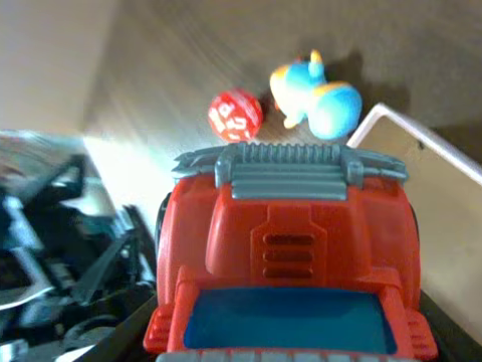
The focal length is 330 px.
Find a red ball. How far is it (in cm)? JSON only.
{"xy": [234, 109], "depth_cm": 37.2}
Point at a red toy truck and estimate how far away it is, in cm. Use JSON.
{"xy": [288, 247], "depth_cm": 6.9}
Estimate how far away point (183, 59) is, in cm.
54.2
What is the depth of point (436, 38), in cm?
28.1
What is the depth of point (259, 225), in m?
0.07
